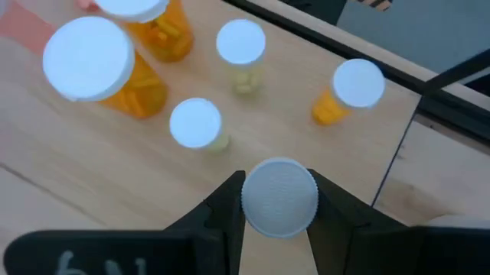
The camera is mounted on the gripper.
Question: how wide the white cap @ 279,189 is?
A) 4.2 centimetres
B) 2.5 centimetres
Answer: B) 2.5 centimetres

